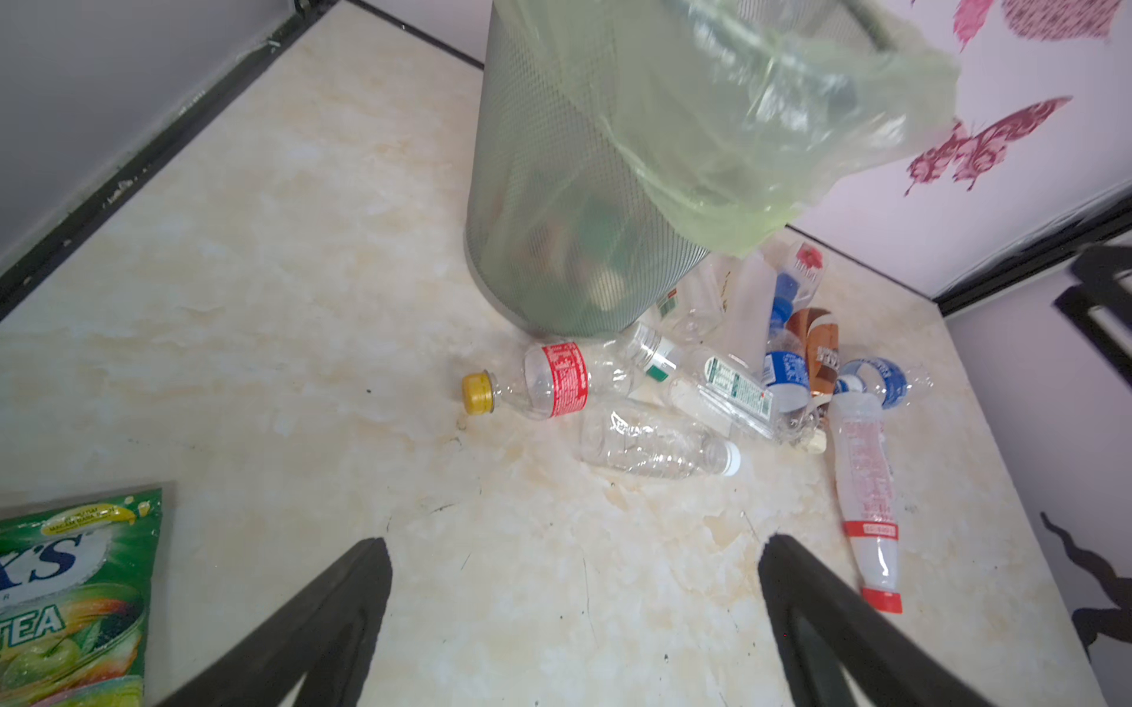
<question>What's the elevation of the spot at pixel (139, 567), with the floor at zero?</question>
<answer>0.6 inches</answer>
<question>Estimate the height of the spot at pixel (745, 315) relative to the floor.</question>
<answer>1.9 inches</answer>
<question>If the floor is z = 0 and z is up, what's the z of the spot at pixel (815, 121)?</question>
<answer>11.0 inches</answer>
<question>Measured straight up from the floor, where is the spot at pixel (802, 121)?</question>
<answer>10.9 inches</answer>
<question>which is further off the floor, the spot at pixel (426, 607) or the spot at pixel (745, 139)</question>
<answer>the spot at pixel (745, 139)</answer>
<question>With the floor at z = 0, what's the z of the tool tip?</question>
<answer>9.1 inches</answer>
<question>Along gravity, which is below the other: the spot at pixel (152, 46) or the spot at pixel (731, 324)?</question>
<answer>the spot at pixel (152, 46)</answer>
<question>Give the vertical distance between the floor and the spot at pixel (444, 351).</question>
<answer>0.0 inches</answer>
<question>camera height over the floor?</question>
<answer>13.1 inches</answer>
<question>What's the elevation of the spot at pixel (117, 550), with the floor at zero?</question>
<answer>0.7 inches</answer>
